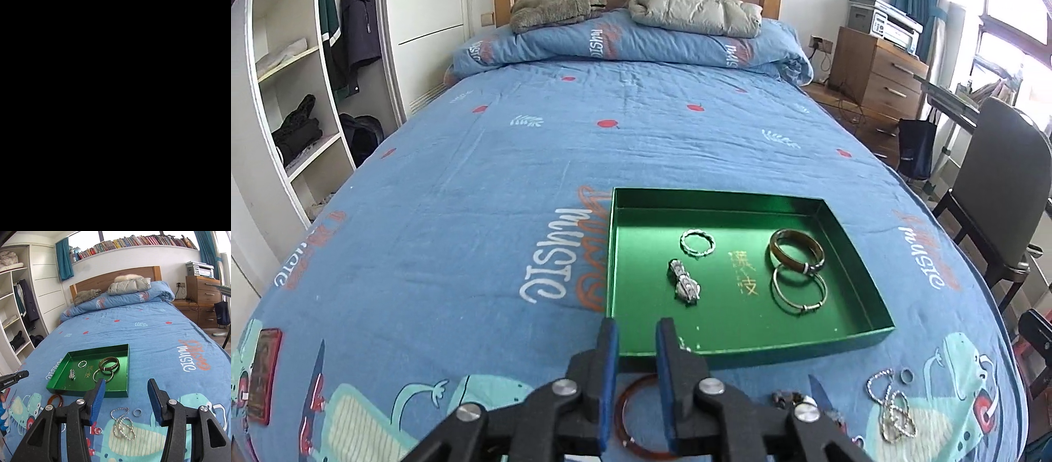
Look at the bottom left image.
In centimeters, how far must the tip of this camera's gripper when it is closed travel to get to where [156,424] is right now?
16.5

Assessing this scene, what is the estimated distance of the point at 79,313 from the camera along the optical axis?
4.640 ft

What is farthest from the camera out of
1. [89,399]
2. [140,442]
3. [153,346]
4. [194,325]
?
[194,325]

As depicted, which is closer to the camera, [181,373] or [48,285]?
[181,373]

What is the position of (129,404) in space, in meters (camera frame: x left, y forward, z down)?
(-0.035, 0.254, 0.149)

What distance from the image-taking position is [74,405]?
0.068 metres

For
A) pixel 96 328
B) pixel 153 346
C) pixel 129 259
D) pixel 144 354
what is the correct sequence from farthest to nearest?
pixel 129 259 > pixel 96 328 > pixel 153 346 > pixel 144 354

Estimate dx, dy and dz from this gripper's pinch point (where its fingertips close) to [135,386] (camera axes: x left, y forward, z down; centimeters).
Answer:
(-4.4, 17.2, 7.2)

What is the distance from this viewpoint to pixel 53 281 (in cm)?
150.9

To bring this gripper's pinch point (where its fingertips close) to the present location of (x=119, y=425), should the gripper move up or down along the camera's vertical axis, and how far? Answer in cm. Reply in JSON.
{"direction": "down", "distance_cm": 14.1}

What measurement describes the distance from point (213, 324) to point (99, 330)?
5.877ft

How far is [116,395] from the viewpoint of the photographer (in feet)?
0.895

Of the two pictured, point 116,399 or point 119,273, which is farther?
point 119,273

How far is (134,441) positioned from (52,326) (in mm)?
1849

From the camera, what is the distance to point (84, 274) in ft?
5.196

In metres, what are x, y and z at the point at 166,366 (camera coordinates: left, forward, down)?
(-0.169, 0.330, 0.065)

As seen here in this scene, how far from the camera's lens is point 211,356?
298 mm

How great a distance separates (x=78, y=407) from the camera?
0.068 metres

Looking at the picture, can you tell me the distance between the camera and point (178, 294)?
1462mm

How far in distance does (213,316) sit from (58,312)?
2.614m

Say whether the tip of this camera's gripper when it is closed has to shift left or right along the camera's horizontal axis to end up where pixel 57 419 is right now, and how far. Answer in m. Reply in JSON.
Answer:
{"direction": "left", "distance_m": 0.058}

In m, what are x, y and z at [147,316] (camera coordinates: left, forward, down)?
(-0.238, 0.792, -0.230)

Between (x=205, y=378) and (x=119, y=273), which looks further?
(x=119, y=273)

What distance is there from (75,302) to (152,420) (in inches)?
60.94

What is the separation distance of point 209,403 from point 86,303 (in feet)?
5.027

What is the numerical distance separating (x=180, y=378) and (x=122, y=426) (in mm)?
210

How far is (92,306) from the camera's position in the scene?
52.85 inches
